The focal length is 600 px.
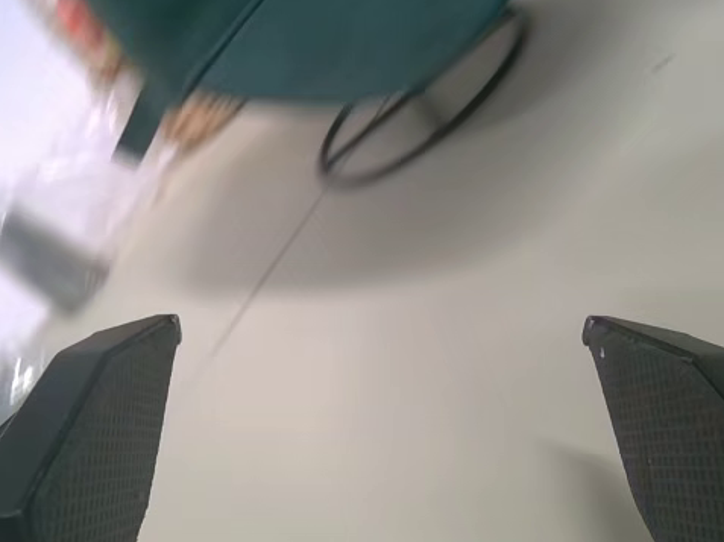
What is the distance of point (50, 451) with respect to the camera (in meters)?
0.059

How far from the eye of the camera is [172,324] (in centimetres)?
10.1

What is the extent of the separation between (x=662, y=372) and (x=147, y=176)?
609mm

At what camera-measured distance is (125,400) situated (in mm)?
77

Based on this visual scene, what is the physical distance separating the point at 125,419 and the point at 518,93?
20.7cm

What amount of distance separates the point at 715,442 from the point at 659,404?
1.3cm

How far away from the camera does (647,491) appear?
8.7cm

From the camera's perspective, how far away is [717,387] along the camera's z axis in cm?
7.3

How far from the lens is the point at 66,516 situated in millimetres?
60

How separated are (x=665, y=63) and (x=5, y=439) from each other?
0.199 metres

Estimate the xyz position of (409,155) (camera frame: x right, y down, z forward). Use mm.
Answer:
(21, -53, 279)

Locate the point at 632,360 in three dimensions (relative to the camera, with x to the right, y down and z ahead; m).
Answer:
(0.041, 0.014, 0.093)

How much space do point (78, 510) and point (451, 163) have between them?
0.206 m

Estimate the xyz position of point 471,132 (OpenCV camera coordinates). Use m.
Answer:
(0.044, -0.056, 0.247)

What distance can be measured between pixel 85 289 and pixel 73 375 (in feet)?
1.711

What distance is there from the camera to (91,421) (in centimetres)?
6.6

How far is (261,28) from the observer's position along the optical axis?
0.641 feet

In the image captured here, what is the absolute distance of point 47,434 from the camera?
0.200ft
